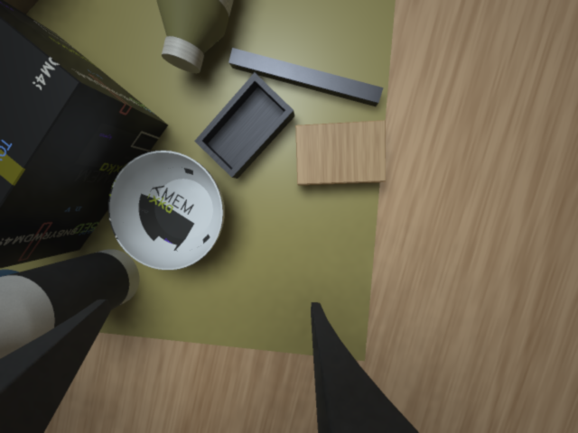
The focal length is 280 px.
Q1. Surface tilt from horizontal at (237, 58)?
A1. 0 deg

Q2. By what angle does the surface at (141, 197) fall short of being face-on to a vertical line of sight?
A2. 50 deg

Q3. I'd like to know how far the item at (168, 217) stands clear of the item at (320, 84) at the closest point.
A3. 0.09 meters

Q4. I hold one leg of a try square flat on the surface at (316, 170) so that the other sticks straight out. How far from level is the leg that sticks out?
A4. 90 deg

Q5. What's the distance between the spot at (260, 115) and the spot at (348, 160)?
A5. 0.09 meters

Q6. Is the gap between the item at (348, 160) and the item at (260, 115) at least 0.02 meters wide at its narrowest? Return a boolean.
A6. False

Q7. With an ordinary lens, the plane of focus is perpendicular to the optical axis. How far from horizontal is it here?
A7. 7 deg

